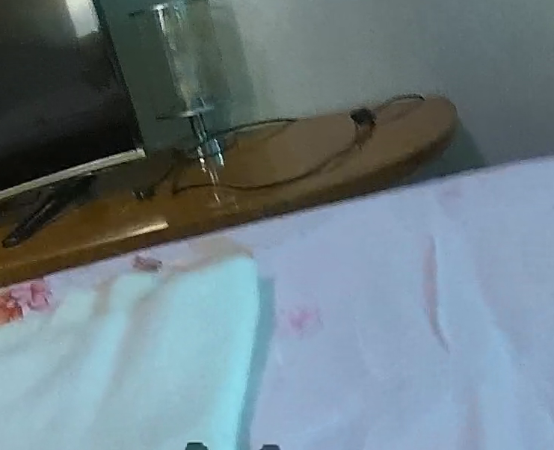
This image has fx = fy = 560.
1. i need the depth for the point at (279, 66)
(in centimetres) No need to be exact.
101
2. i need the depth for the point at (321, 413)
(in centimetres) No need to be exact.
21
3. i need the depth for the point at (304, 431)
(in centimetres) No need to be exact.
20
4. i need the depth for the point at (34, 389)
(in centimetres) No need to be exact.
26
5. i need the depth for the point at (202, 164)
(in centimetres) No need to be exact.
88
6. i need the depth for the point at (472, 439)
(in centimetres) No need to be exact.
18
